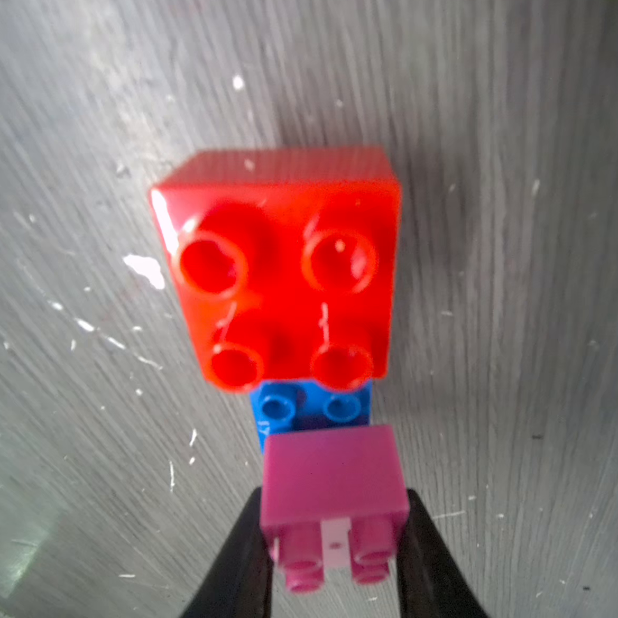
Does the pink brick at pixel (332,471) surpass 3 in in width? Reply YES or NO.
NO
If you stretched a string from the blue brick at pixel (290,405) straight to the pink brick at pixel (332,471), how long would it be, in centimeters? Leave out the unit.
1.7
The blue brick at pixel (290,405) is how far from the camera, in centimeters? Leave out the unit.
8.3
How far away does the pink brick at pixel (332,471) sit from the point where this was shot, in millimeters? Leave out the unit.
81
